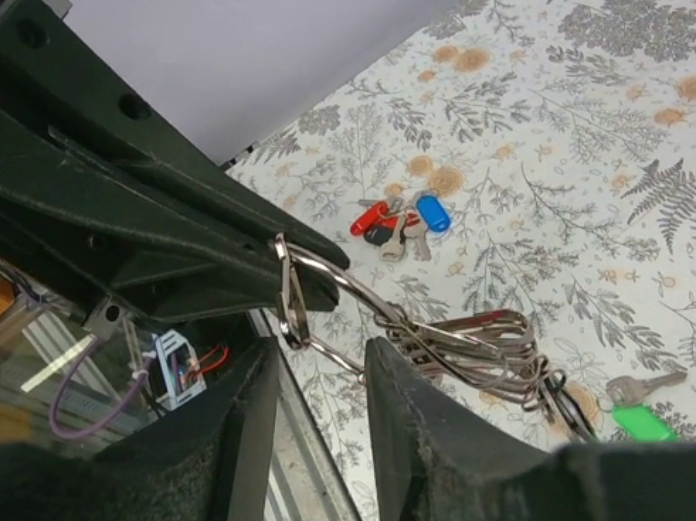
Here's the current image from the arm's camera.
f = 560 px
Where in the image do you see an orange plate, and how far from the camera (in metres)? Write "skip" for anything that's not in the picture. skip
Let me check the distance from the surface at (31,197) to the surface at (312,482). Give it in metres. 0.382
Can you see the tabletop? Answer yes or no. Yes.
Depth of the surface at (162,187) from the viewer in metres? 0.166
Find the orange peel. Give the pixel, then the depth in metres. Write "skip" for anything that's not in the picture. skip
